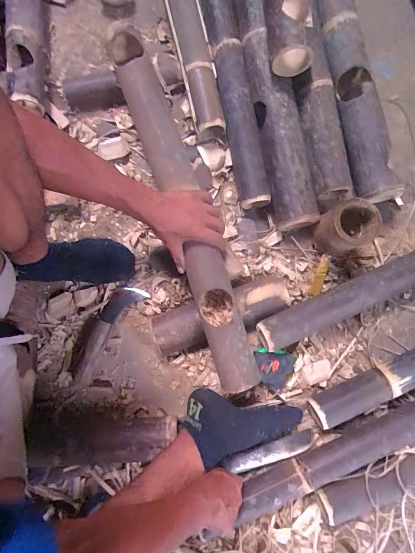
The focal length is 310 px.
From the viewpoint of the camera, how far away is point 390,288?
0.572 metres

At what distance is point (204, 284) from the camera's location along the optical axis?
55.8cm

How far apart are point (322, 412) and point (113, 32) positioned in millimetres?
852

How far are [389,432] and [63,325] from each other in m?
0.680

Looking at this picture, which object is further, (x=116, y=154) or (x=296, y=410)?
(x=116, y=154)

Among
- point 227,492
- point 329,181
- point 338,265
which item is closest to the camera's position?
point 227,492

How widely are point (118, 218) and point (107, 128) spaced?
19.7cm

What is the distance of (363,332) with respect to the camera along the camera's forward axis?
64.7 cm

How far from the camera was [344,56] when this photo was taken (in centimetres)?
65.7

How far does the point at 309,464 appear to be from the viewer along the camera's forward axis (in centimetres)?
57.9

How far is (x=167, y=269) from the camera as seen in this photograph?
2.087ft

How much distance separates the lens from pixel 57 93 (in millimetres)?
677

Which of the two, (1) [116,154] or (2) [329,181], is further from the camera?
(1) [116,154]

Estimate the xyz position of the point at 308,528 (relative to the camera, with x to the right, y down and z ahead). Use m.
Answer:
(0.202, 0.503, 0.610)

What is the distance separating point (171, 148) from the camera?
0.577 metres

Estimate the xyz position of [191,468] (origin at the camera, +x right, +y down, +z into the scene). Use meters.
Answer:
(-0.026, 0.307, 0.489)

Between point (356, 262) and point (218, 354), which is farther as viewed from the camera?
point (356, 262)

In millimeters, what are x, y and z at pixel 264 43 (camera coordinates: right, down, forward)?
(115, -475, 625)

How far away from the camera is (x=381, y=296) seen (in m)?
0.572

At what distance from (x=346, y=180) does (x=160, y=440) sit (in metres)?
0.592

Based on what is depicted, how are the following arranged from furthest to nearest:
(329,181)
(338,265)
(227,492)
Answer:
(338,265), (329,181), (227,492)

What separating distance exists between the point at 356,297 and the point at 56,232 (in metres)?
0.622

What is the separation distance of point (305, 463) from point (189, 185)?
0.566m
